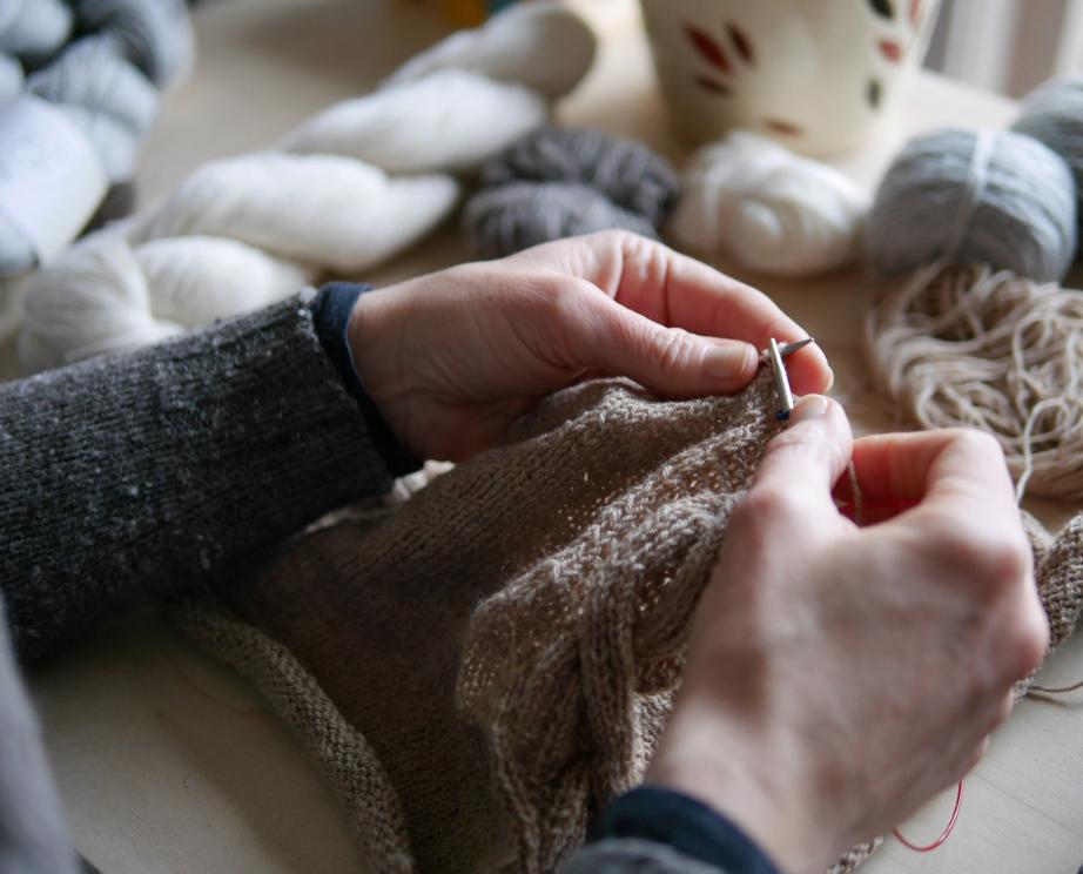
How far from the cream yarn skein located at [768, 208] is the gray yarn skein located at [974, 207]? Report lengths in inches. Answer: 3.9 in
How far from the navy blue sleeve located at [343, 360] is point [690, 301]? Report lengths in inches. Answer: 5.6 in
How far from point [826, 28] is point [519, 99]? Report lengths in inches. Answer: 6.4 in
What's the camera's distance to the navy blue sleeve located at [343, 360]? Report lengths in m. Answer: 0.675 m
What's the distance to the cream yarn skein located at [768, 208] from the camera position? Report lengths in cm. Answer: 79.6 cm
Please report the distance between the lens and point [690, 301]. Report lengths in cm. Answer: 67.3 cm
